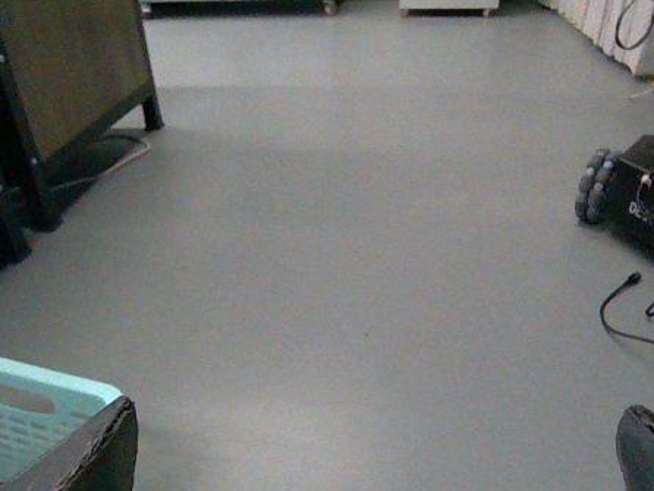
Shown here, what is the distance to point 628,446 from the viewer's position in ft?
0.31

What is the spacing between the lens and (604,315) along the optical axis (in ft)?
3.08

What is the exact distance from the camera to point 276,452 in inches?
28.12

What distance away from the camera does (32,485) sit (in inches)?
2.88

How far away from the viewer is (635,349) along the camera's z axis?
863 mm
